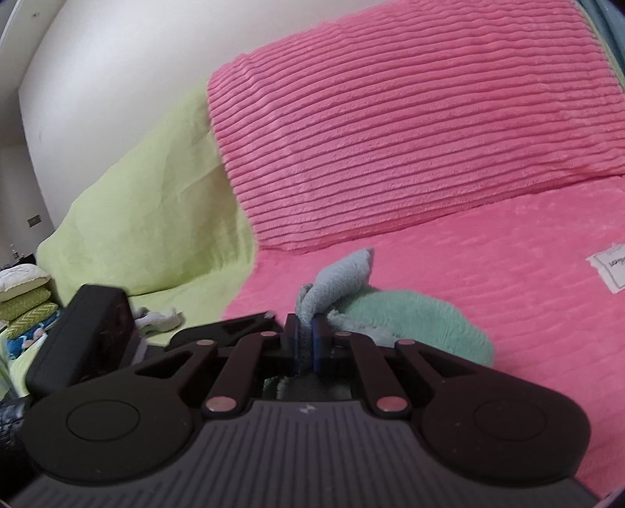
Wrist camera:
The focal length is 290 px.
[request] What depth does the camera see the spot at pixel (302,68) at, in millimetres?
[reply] The spot at pixel (302,68) has a depth from the camera of 451 mm.
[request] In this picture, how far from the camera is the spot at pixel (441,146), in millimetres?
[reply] The z-distance from the camera to the spot at pixel (441,146) is 425 mm.
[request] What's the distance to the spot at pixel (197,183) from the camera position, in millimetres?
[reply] The estimated depth of the spot at pixel (197,183) from the camera is 651 mm.
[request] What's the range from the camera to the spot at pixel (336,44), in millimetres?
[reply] The depth of the spot at pixel (336,44) is 419 mm.
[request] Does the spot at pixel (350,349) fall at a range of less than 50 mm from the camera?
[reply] No
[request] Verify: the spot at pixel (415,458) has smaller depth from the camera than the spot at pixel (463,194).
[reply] Yes
